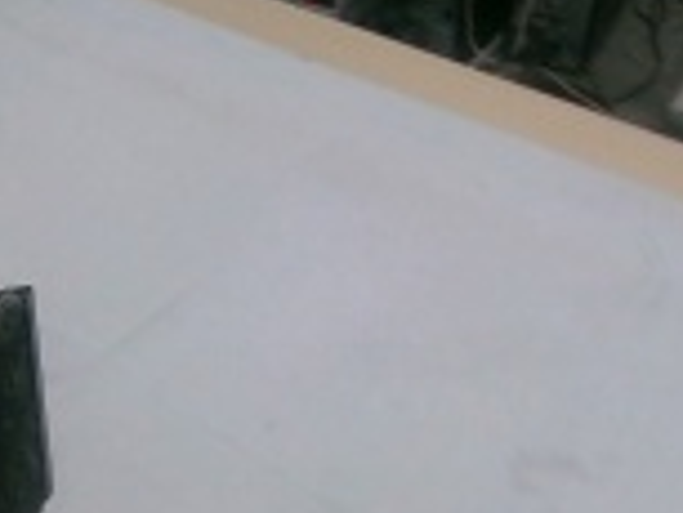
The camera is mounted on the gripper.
Input: pixel 609,381 further than 56 cm from cam
True or false?
Output: false
Input: How far away from the viewer does pixel 488,60 sit?
Output: approx. 180.4 cm
Input: Which one is closer to the lens, pixel 600,55 or pixel 631,260, in this image?
Output: pixel 631,260
Input: Is pixel 667,158 or pixel 600,60 the nearer one?
Output: pixel 667,158
